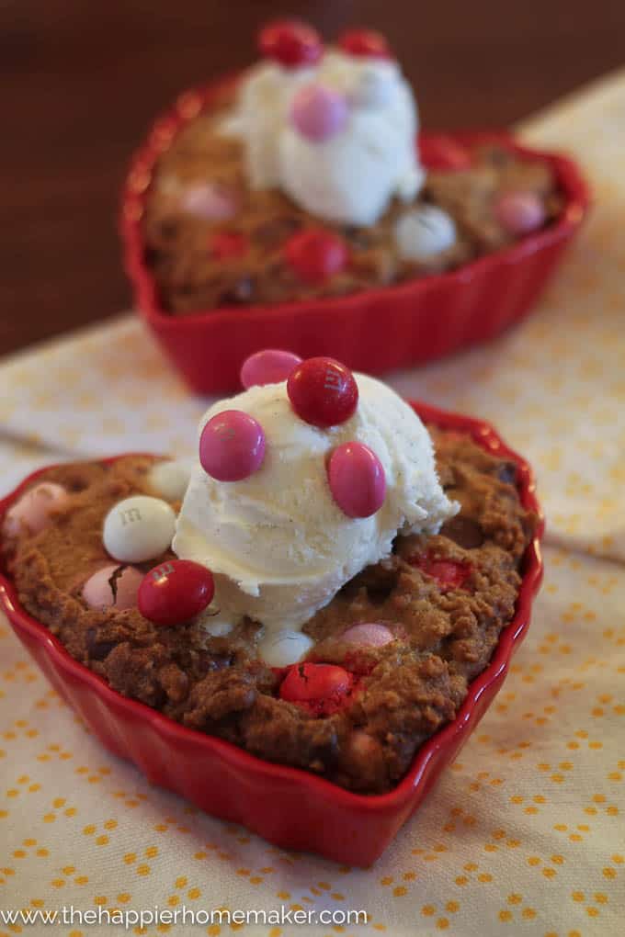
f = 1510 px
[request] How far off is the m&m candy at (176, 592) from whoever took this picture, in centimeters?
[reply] It's roughly 25.3 cm from the lens.
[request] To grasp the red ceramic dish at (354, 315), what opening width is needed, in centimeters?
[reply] Something like 9.7 cm.
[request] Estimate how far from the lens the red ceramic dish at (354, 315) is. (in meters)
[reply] The camera is 0.345 m from the red ceramic dish at (354, 315).
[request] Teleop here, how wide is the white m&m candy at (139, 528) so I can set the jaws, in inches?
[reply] About 0.5 in across.
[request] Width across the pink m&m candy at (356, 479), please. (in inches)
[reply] Around 0.5 in across.
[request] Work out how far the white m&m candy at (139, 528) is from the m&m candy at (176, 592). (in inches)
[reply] That's roughly 0.8 in.
